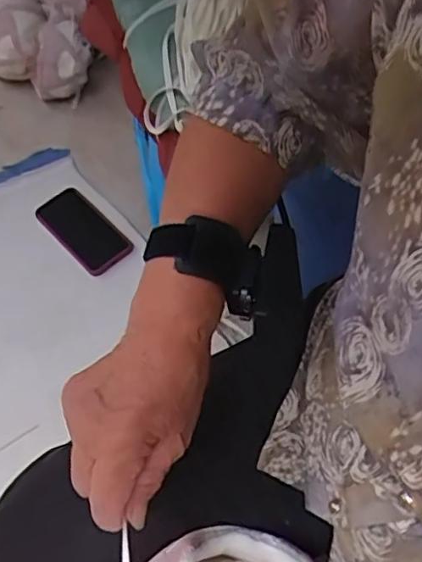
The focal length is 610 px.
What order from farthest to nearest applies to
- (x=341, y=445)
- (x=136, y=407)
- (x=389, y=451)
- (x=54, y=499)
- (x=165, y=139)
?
1. (x=165, y=139)
2. (x=54, y=499)
3. (x=341, y=445)
4. (x=136, y=407)
5. (x=389, y=451)

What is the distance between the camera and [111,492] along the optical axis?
323 millimetres

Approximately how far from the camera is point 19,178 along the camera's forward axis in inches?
42.34

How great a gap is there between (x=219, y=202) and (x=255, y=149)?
1.49 inches

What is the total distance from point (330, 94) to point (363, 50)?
36 millimetres

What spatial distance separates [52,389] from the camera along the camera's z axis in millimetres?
893

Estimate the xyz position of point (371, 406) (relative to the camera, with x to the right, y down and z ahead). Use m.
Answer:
(0.075, 0.059, 0.283)

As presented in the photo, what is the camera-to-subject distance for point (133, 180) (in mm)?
1109

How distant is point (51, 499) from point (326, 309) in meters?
0.241

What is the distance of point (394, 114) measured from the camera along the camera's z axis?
27.3cm

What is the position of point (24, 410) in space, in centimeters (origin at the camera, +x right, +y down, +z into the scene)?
(-26.4, 18.4, 87.2)

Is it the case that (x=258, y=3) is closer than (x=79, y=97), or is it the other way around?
(x=258, y=3)

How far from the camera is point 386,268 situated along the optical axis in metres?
0.283

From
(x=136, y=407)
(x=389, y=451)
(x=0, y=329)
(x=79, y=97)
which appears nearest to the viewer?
(x=389, y=451)

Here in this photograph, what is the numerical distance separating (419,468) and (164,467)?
5.95 inches

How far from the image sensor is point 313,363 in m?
0.407

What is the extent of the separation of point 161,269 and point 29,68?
0.985 m

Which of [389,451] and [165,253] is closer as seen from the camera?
[389,451]

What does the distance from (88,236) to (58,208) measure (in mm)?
81

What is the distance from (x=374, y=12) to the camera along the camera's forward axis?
0.930ft

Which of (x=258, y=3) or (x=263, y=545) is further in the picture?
(x=263, y=545)

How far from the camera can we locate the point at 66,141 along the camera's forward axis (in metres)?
1.138

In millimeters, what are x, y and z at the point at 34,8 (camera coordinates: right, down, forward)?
(-338, -522, 1189)
